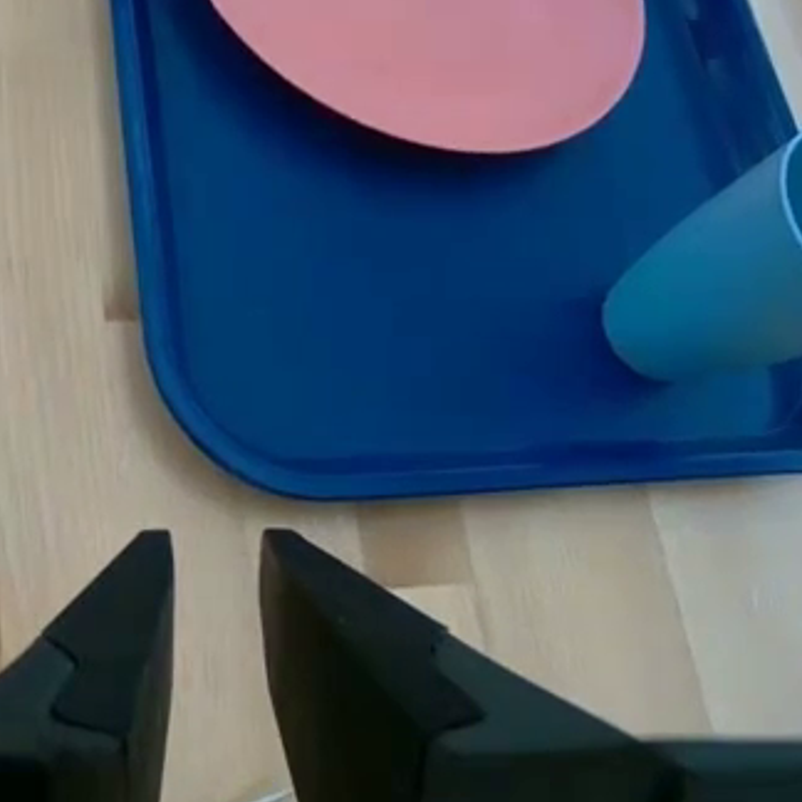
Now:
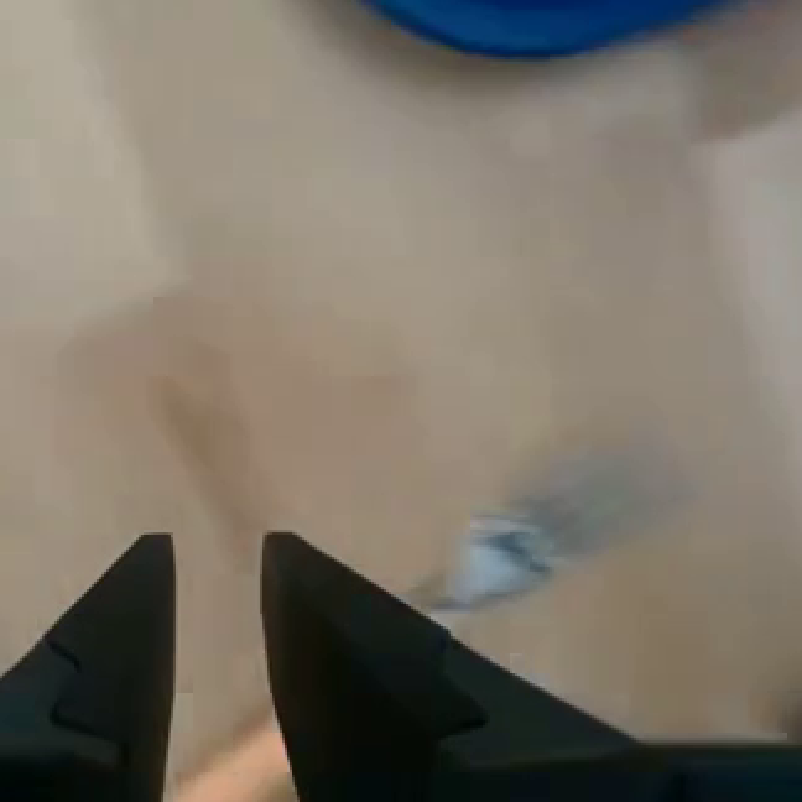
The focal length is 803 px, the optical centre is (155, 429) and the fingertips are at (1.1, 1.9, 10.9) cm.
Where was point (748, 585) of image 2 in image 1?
out of view
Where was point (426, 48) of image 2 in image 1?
[218, 473]
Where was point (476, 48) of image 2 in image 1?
[250, 480]
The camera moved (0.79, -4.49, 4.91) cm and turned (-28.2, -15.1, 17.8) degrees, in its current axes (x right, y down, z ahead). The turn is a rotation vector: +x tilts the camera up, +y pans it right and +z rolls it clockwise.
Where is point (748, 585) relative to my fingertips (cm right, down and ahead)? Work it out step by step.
In image 1: out of view, so can't triangulate
Estimated depth ~ 24.3 cm
Right of the camera ~ 18.2 cm
Down from the camera ~ 4.8 cm
From the fingertips = (right, down, depth) - fingertips = (18.2, 4.8, 24.3) - (1.1, 1.9, 10.9) = (17.1, 2.9, 13.4) cm
If I closed now, would that point be between the fingertips? no
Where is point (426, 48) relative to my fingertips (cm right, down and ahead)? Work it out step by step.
In image 1: (218, 473)
Lens distortion: small
Without the rotation = (218, 473) rotated by (28.2, 15.1, -17.8) degrees = (405, -17)
Disparity in y = -17 - 48 = -65 px
Pixels from centre = -17 - 429 = -446 px
Depth = (focal length * move down - pixels from centre * move ahead) / disparity = (803 * (-4.49) - (-446) * 4.91) / (-65) = (-3605.47 - (-2189.86)) / (-65) = -1415.61 / (-65) = 21.8 cm
Right of the camera = (x - centre x) * depth / focal length = (426 - 155) * 21.8 / 803 = 7.4 cm
Down from the camera = (y - centre y) * depth / focal length = (48 - 429) * 21.8 / 803 = -10.3 cm
From the fingertips = (right, down, depth) - fingertips = (7.4, -10.3, 21.8) - (1.1, 1.9, 10.9) = (6.3, -12.2, 10.9) cm
If I closed now, would that point be between the fingertips? no
